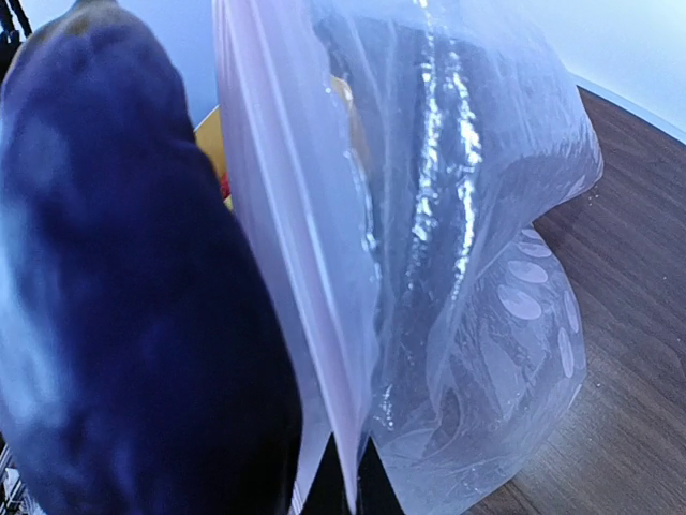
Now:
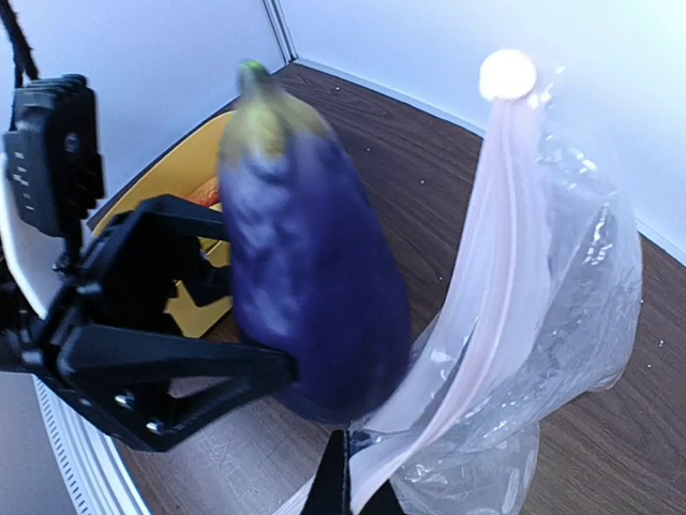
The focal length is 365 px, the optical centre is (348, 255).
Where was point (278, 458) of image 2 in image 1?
hidden
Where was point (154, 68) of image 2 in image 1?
[182, 37]
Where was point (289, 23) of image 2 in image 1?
out of view
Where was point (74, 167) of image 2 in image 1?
moved
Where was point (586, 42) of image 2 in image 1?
out of view
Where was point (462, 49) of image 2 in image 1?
out of view
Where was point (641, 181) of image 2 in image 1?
out of view
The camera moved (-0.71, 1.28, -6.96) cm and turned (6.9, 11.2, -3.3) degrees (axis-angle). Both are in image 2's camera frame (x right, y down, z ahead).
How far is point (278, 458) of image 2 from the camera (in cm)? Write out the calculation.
Same point in image 1: hidden, so can't triangulate
Depth ≈ 34.3 cm
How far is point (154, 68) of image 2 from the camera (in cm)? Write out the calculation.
Same point in image 1: (182, 37)
Lens distortion: too large to triangulate
Depth ≈ 61.5 cm
